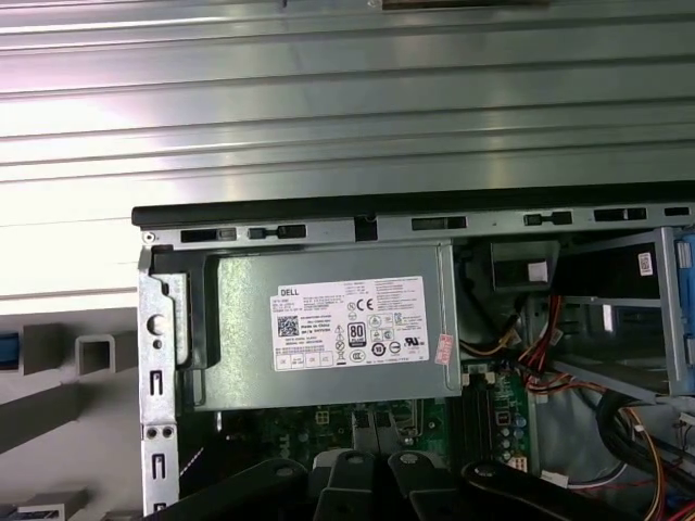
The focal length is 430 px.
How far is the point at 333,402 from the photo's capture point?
0.213m

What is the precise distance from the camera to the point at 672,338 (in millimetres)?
209

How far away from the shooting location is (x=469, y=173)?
38.3 centimetres

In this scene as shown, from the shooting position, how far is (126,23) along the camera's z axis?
385 millimetres

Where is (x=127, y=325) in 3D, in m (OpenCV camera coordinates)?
(-0.188, 0.050, 0.365)

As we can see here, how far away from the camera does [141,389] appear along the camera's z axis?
197mm

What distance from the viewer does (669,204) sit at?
213 millimetres

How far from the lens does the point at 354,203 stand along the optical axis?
0.680 ft

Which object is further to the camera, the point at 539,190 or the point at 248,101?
the point at 248,101

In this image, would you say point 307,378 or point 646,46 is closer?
point 307,378

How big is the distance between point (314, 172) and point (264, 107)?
0.074 m

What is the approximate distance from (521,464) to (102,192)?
421 mm

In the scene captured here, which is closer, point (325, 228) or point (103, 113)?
point (325, 228)

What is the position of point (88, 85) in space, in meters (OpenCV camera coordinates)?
(-0.232, -0.163, 0.381)

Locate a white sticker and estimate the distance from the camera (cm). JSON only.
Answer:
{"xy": [350, 322], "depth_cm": 21.5}

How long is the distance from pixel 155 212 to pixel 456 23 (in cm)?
33.3

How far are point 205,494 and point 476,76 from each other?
1.308 ft

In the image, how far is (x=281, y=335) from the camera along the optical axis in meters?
0.214
